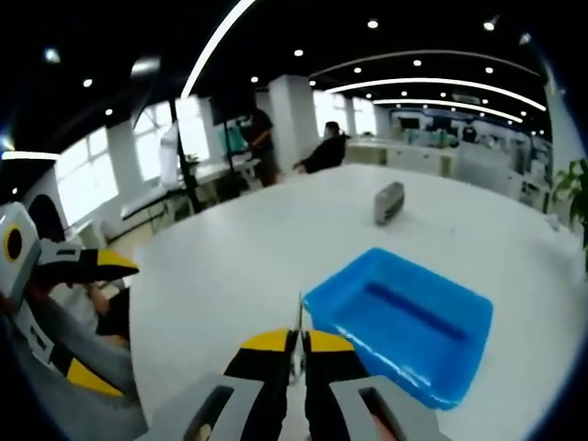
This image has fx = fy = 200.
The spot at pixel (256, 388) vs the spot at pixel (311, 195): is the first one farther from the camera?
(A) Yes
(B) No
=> (B) No
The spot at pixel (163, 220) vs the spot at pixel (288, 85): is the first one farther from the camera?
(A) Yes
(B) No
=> (B) No
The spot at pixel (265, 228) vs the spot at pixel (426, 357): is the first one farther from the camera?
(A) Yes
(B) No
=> (A) Yes
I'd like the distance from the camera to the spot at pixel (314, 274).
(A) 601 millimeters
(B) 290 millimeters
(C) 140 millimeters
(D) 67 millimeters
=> (B) 290 millimeters
